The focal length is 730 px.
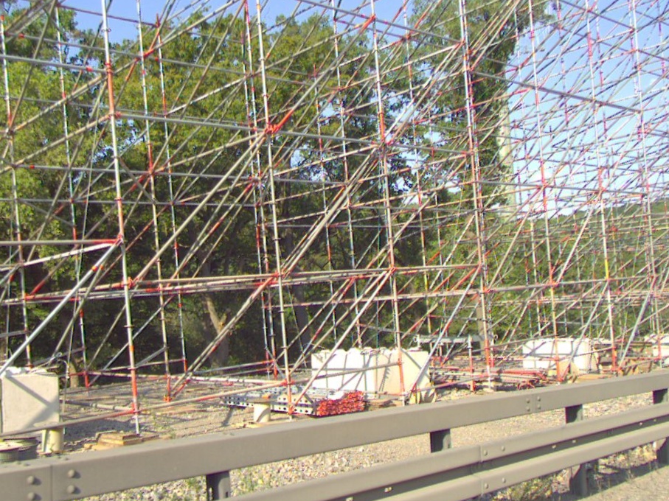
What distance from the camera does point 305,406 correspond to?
1144 cm

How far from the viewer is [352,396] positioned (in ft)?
38.3

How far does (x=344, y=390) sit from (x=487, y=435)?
4824mm

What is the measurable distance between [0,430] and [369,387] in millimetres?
6987

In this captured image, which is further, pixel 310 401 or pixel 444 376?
pixel 444 376

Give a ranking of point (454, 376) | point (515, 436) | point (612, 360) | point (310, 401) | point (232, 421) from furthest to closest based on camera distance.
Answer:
point (612, 360), point (454, 376), point (310, 401), point (232, 421), point (515, 436)

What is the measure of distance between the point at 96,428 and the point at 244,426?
210 centimetres

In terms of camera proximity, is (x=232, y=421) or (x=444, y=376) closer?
(x=232, y=421)

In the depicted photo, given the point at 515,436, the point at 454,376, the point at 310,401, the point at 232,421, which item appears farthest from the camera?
the point at 454,376

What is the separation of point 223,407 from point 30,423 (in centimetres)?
458

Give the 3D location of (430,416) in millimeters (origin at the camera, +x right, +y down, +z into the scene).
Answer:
(1400, 2396, 11171)

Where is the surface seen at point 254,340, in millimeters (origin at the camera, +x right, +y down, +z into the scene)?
(-4658, 5037, 42386)

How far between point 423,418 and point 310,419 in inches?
65.3

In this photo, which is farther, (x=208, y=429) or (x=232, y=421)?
(x=232, y=421)

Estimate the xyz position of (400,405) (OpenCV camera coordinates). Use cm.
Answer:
(103, 242, 1202)

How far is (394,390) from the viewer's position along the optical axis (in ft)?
44.6

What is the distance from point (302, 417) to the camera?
10.4m

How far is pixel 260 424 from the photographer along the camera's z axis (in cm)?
1006

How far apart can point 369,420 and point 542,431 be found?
7.90 ft

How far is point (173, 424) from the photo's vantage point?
33.6ft

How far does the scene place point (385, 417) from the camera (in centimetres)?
1115

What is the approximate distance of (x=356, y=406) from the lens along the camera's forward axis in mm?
11742

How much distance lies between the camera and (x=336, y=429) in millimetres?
9730
